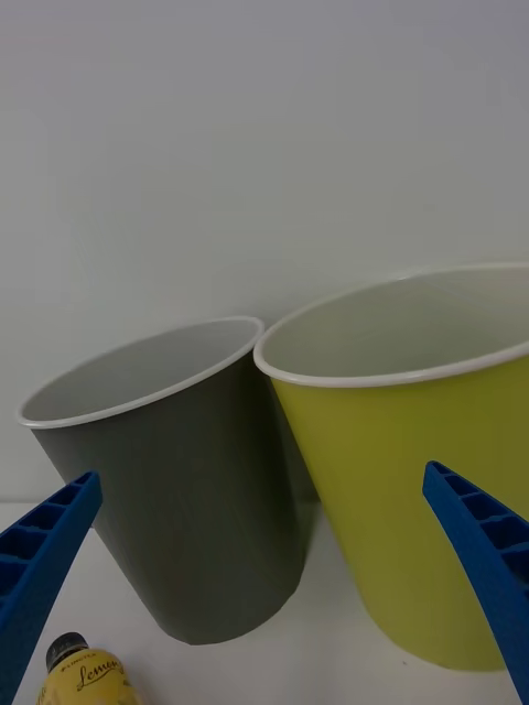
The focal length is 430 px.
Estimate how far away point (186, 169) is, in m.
0.400
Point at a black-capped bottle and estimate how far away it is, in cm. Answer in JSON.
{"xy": [89, 678], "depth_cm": 28.6}
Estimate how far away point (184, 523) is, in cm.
30.8
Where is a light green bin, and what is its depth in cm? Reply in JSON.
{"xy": [380, 485], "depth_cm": 23.6}
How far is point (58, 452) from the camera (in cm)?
29.3
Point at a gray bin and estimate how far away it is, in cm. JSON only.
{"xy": [177, 496], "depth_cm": 29.8}
